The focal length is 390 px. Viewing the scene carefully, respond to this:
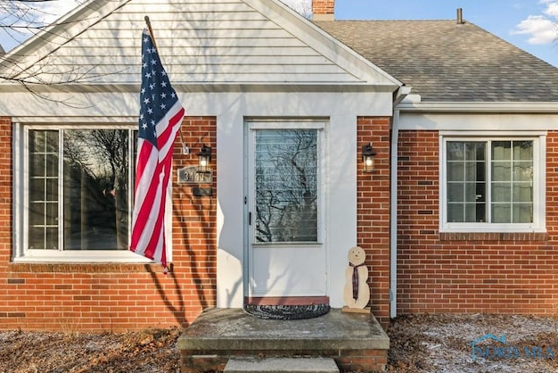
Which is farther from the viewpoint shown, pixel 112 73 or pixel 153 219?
pixel 112 73

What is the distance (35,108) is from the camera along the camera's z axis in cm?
491

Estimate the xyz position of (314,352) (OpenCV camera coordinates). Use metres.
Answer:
(0.35, 1.67, 3.86)

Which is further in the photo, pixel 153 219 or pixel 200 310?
pixel 200 310

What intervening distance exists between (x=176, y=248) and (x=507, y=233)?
15.0 feet

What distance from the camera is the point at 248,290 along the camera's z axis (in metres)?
4.99

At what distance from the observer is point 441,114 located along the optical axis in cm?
550

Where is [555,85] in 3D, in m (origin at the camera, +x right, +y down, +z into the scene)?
(4.32, -1.58, 6.00)

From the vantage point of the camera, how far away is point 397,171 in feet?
18.1

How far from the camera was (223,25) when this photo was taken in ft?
16.2

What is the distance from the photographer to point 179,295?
16.0 ft

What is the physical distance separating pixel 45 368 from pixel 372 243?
3858 mm

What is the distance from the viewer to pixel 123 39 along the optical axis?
493 centimetres

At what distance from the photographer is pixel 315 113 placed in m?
4.92

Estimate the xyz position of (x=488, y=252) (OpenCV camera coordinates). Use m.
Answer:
(2.98, 0.94, 5.46)

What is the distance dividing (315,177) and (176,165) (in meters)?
1.81

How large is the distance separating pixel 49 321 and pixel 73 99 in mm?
2844

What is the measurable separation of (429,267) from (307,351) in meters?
2.52

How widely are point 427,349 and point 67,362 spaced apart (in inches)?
154

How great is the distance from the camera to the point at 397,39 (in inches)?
321

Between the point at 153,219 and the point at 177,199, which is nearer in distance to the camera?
the point at 153,219
